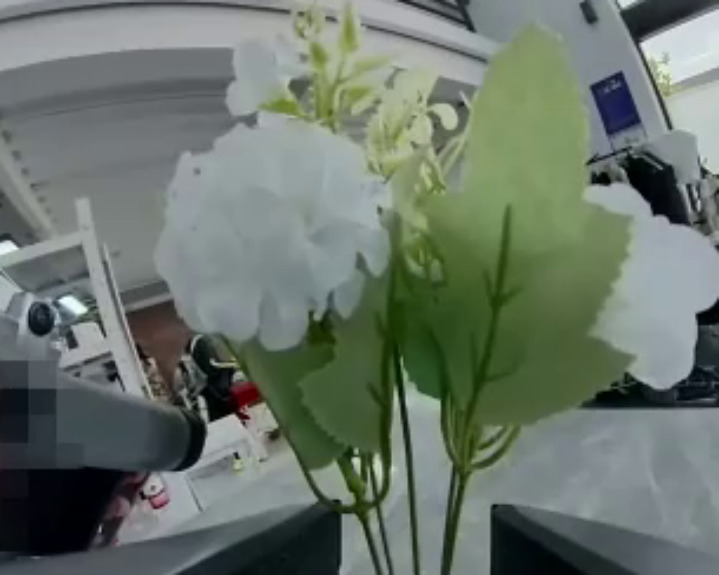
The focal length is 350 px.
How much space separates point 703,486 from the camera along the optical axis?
19.7cm

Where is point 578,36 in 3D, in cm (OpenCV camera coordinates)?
(168.6, -214.1, 232.3)

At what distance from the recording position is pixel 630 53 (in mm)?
2037

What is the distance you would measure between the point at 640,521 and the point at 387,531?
260 millimetres

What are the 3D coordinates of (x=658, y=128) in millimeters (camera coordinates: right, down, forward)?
(2121, -1260, 1995)

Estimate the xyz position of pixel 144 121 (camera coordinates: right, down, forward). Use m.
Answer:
(-1.488, -1.155, 2.271)

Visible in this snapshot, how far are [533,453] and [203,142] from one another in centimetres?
314.2

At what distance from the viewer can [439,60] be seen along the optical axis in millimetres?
2446

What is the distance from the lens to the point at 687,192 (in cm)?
184.6

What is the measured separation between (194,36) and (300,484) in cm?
194.7

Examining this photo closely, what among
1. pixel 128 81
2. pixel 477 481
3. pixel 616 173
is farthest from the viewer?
pixel 616 173

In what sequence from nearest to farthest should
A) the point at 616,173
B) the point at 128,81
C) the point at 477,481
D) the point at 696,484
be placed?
the point at 696,484, the point at 477,481, the point at 128,81, the point at 616,173

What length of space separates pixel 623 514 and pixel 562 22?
11.802 ft

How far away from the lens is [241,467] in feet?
9.87

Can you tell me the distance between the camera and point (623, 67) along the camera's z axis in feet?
6.91

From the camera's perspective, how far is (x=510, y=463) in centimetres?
38.4

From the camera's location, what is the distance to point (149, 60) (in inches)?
58.54

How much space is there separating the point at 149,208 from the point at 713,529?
13.686 feet

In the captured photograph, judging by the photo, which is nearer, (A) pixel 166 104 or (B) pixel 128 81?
(B) pixel 128 81

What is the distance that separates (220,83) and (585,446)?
8.876ft

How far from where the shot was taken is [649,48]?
2.07m
